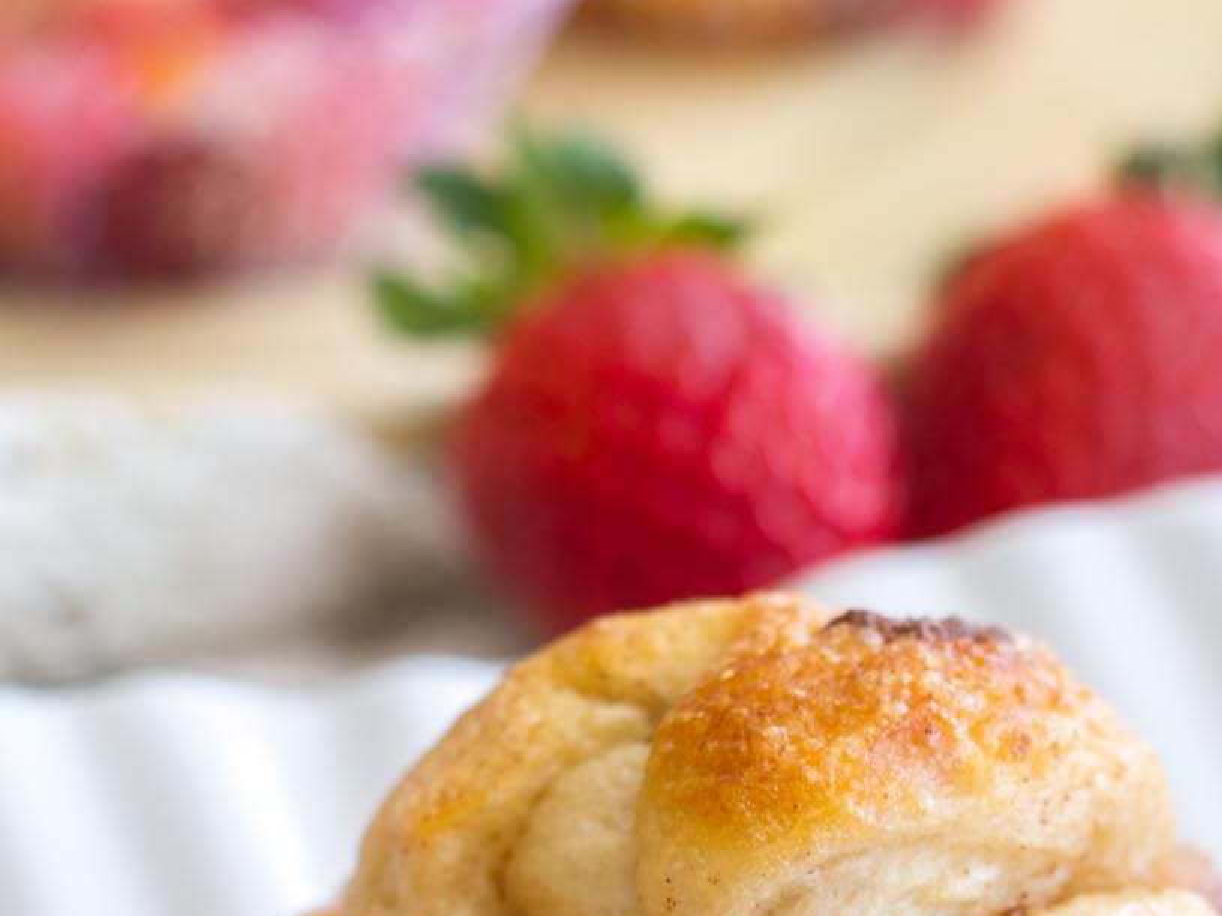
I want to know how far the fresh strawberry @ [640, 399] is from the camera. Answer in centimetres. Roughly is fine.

Approximately 34 centimetres.

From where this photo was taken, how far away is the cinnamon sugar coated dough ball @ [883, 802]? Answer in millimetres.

The camera is 234 millimetres from the cinnamon sugar coated dough ball @ [883, 802].

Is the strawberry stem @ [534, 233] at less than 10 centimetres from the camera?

nope

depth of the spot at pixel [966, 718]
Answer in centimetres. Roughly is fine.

The spot at pixel [966, 718] sits about 24 centimetres away.

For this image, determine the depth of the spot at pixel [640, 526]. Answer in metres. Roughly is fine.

I'd estimate 0.34 metres.

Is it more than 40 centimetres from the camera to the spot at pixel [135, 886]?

nope

